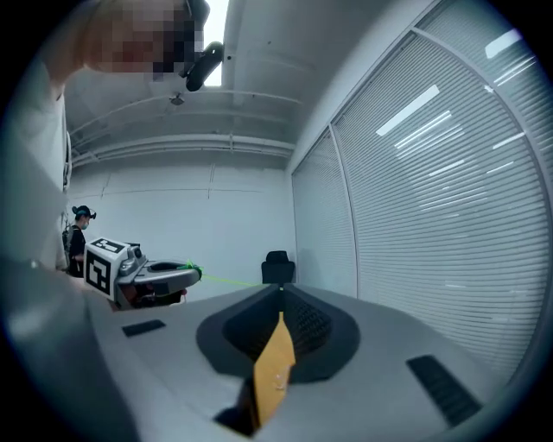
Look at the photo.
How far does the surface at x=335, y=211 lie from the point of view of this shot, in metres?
1.100 metres
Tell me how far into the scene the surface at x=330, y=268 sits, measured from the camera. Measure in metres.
1.135 metres
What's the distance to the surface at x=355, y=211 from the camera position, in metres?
0.884 metres
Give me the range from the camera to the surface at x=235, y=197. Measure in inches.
79.5 inches
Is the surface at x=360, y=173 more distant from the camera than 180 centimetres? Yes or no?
No
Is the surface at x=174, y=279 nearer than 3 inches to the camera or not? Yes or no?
No
